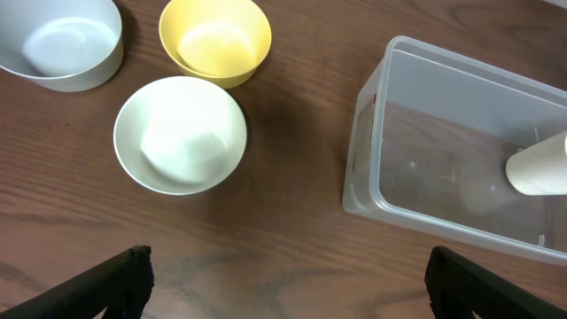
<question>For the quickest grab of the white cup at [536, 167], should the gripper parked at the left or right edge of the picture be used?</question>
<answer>right</answer>
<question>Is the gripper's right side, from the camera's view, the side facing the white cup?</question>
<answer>yes</answer>
